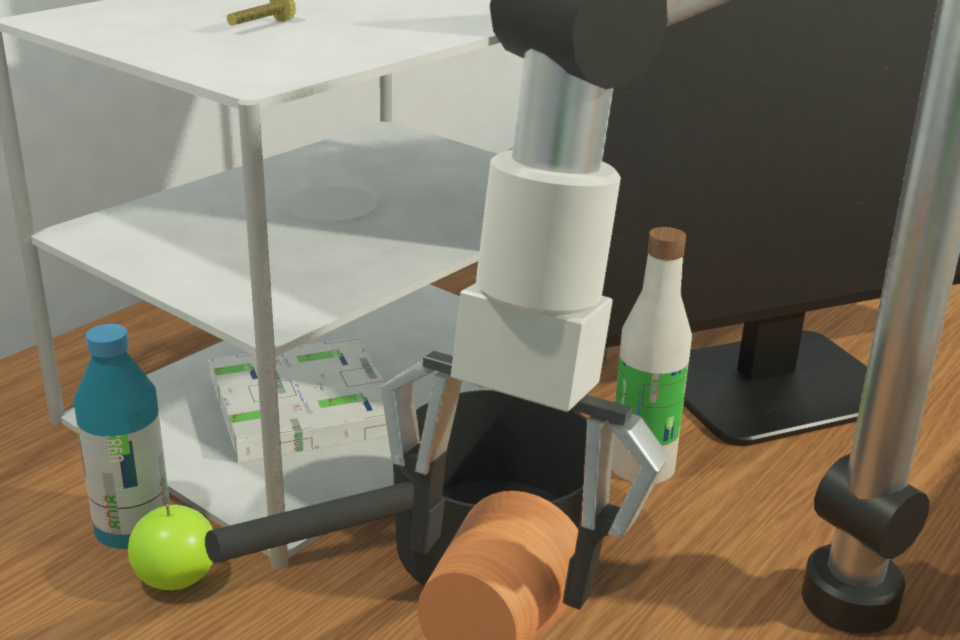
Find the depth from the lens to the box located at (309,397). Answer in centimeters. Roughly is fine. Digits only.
110
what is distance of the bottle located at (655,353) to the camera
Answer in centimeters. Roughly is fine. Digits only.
98
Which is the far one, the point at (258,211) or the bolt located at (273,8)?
bolt located at (273,8)
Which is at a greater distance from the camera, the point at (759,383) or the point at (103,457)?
point at (759,383)
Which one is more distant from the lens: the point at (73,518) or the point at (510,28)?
point at (73,518)
